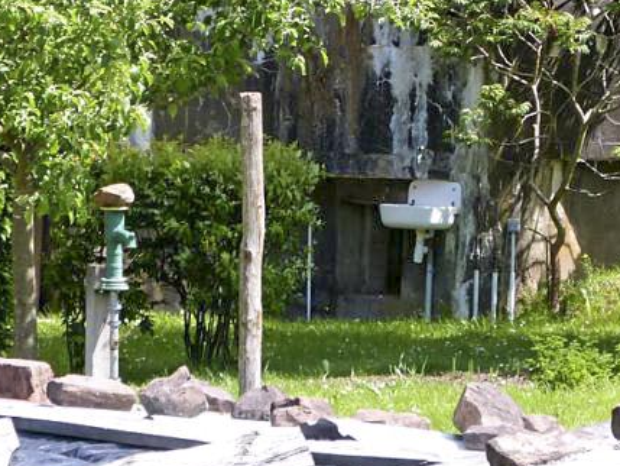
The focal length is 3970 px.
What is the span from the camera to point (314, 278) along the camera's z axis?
30.7 meters

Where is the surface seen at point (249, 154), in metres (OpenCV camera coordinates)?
(-0.29, -0.37, 18.79)

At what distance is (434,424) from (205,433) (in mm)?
7925

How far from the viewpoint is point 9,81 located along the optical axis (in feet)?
61.5

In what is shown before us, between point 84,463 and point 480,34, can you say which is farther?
point 480,34

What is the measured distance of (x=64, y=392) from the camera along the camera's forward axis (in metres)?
11.6

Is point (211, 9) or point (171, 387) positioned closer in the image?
point (171, 387)

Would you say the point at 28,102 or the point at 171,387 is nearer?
the point at 171,387

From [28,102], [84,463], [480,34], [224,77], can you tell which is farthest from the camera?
[480,34]

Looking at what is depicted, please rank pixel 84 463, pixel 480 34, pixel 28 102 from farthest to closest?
1. pixel 480 34
2. pixel 28 102
3. pixel 84 463

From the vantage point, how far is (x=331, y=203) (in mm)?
30443

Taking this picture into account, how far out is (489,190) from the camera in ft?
94.1

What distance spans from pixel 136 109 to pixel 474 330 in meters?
8.04

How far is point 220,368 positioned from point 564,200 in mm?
5667

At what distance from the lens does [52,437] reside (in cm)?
1100

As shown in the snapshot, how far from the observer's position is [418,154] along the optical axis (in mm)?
28907

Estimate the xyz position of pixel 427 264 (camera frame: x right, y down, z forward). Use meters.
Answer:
(0.87, 0.23, 29.41)

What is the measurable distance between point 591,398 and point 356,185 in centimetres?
1044

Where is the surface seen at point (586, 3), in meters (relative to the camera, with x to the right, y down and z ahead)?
(1.93, -1.60, 27.72)

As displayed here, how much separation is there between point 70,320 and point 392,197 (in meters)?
6.11

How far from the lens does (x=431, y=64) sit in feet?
93.8

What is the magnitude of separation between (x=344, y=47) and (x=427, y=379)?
24.4ft

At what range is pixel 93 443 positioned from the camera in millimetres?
10755
